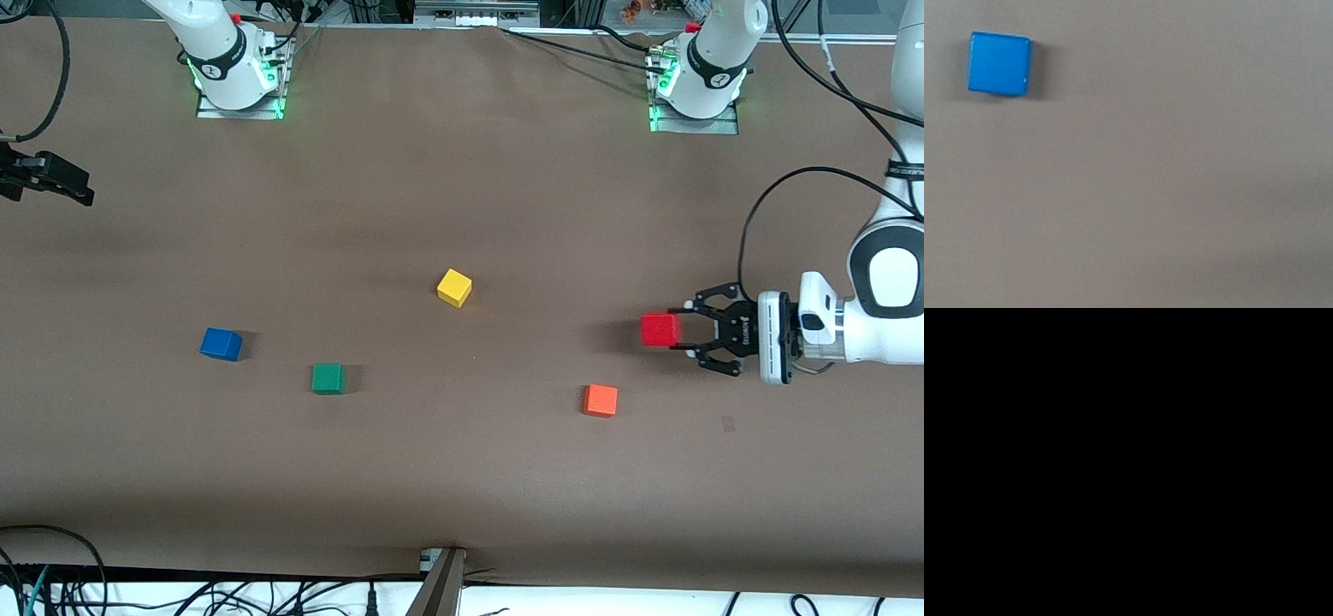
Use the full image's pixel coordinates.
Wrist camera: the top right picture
the blue cube at 999,64_width (cm) = 5.2
